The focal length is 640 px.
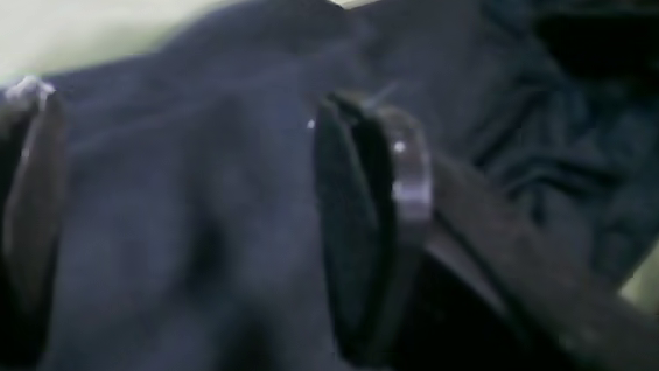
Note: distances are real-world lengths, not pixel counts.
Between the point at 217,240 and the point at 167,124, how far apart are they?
4.3 centimetres

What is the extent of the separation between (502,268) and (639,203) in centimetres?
26.4

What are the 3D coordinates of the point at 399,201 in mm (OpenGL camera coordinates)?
(7, -2, -75)

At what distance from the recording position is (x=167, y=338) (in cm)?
18.6

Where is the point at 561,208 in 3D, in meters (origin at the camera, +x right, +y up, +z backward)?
(0.092, -0.009, -0.285)

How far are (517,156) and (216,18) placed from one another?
138 millimetres

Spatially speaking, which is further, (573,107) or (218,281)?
(573,107)

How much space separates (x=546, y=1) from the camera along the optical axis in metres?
0.343

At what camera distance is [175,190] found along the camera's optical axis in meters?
0.202

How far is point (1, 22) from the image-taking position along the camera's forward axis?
0.629ft

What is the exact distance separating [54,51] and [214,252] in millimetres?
86

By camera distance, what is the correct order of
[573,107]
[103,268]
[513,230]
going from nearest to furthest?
[513,230] < [103,268] < [573,107]

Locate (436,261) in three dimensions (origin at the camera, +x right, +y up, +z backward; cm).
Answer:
(1.2, -0.9, -7.6)

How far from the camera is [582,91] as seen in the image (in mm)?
337

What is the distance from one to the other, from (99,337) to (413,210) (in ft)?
0.437

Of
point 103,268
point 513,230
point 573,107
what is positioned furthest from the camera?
point 573,107

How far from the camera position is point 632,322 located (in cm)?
6.8

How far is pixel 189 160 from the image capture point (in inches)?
8.18

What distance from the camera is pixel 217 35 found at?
0.235 m

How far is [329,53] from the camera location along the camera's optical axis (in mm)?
259

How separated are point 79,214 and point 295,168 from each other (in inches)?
3.11

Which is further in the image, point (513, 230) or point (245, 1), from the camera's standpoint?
point (245, 1)

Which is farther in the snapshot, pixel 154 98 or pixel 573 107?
pixel 573 107
